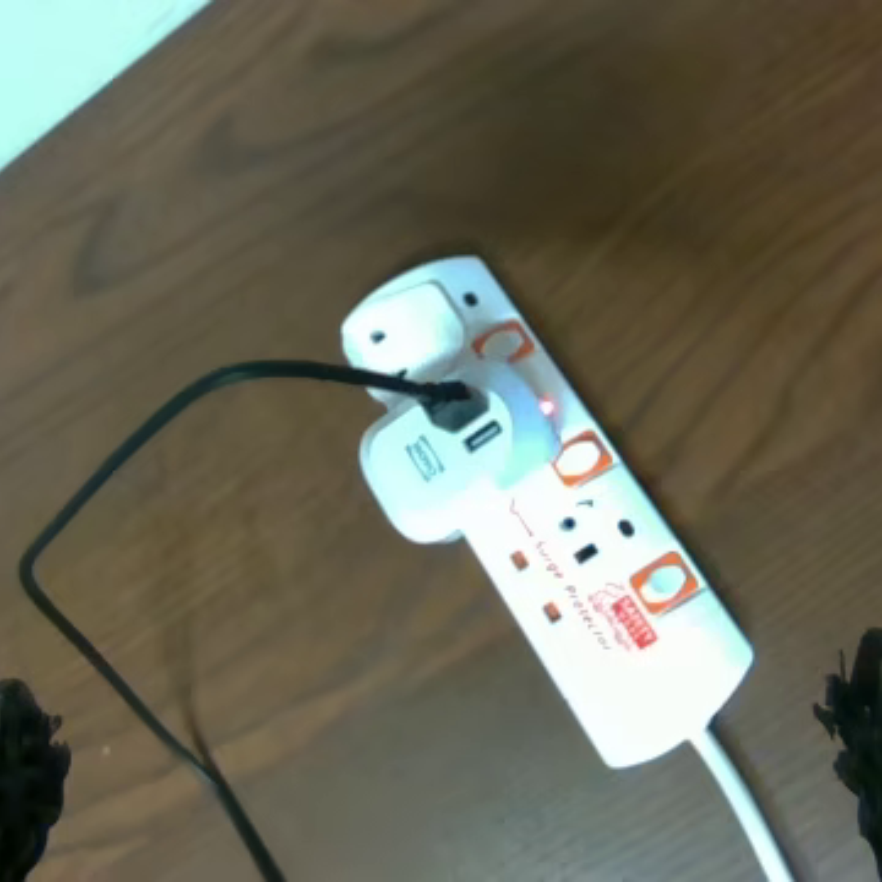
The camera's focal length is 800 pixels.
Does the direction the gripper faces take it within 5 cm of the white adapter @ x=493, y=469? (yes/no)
No.
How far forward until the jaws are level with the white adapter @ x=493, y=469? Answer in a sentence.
Counting only the direction the gripper points, the white adapter @ x=493, y=469 is ahead of the jaw tips by 17.9 cm.
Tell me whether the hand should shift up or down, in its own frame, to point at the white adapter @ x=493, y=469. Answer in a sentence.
In the gripper's frame, the vertical direction toward the white adapter @ x=493, y=469 is down.
